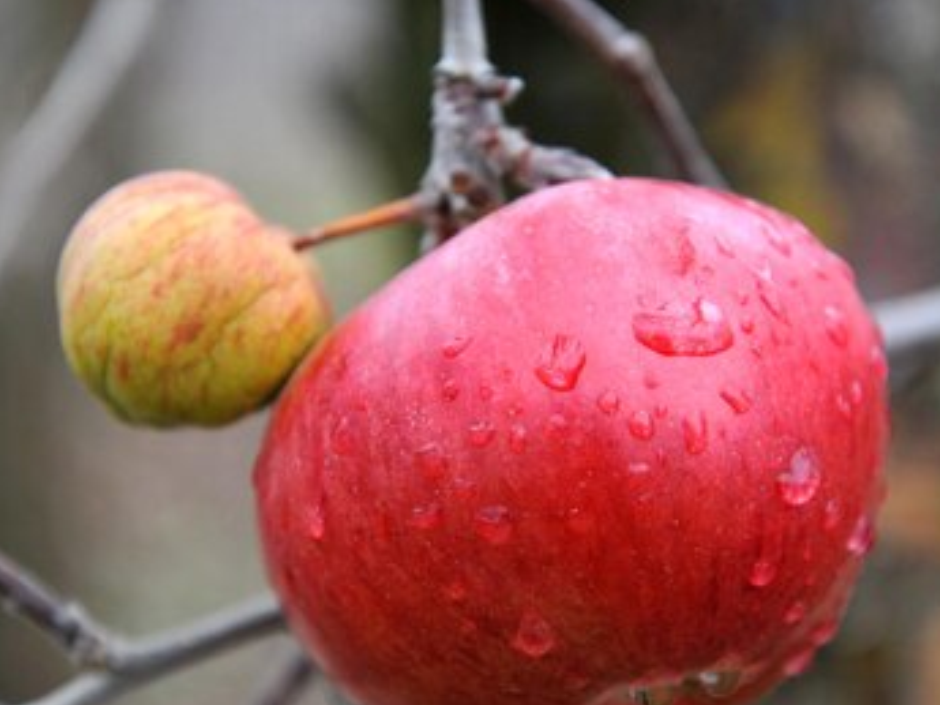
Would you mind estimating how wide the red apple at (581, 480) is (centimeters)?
7.5 cm

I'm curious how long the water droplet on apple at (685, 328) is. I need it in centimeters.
1.1 cm

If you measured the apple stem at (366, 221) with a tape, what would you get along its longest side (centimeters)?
1.8 cm

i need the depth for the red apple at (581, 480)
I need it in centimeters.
27.1 cm

